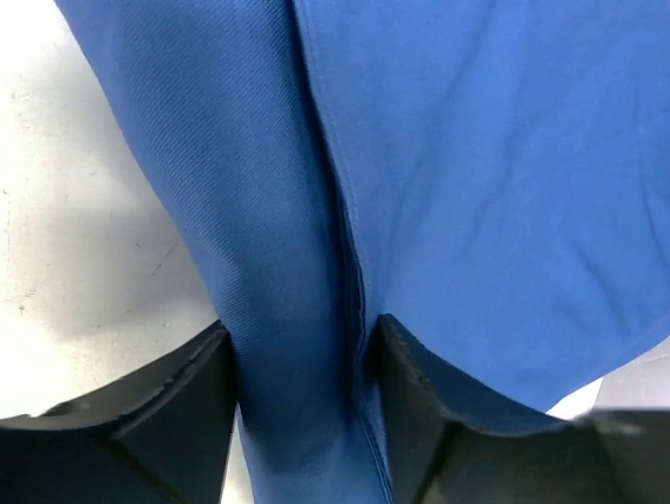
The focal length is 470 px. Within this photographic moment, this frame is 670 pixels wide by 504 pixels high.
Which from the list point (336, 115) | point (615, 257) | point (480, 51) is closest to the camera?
point (336, 115)

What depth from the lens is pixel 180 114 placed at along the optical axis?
105 millimetres

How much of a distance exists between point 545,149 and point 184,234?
0.525 feet

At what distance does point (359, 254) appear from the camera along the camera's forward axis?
0.132 m

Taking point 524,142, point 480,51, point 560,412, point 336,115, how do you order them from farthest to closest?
point 560,412
point 524,142
point 480,51
point 336,115

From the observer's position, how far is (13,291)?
146 mm

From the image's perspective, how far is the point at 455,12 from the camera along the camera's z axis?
15.5cm

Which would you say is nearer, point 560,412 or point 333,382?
point 333,382

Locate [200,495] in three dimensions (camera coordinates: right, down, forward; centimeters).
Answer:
(-2.8, 5.1, 9.4)

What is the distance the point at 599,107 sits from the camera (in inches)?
8.37

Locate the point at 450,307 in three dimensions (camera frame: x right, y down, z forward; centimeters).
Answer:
(5.0, 2.4, 19.9)

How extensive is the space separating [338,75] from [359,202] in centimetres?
3.6

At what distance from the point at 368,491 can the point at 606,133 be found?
191mm

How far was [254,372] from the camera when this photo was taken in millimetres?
127

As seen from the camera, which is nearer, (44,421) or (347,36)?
(44,421)

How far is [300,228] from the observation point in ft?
0.394

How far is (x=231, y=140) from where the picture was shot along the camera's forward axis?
108 mm

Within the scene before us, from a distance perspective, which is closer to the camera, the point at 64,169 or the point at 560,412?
the point at 64,169

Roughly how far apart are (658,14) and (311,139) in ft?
0.641

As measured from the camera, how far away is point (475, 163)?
0.184 meters

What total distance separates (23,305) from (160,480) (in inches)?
4.25

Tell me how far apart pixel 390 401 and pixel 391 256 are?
2.55 inches

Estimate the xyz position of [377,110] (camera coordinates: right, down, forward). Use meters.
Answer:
(0.013, -0.044, 0.147)
